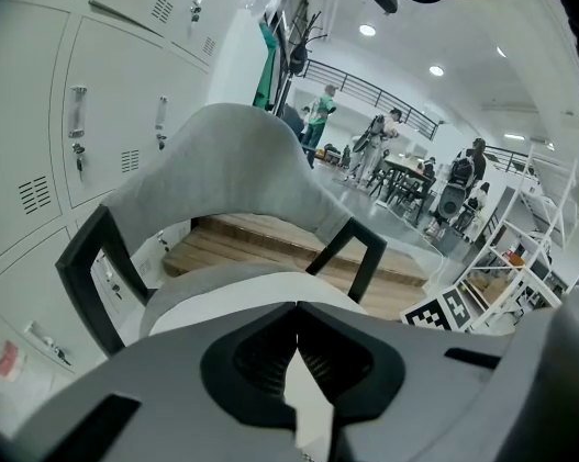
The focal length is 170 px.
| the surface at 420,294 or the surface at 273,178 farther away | the surface at 420,294 |
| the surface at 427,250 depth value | 1388 mm |
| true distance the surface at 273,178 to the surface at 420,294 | 1488 mm |
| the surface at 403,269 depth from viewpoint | 1181 mm |
